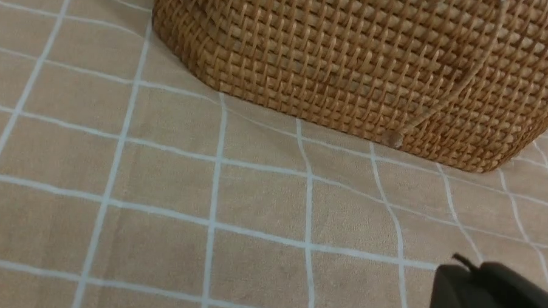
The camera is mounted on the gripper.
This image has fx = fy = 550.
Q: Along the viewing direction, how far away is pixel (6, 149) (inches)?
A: Depth: 9 in.
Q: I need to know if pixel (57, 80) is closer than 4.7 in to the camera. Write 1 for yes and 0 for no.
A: 0
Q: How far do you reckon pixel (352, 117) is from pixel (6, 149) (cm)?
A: My estimate is 18 cm.
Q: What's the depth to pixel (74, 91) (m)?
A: About 0.26 m from the camera.
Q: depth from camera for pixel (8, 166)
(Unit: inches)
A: Somewhere near 9 in.
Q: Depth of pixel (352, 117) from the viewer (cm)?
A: About 31 cm from the camera.
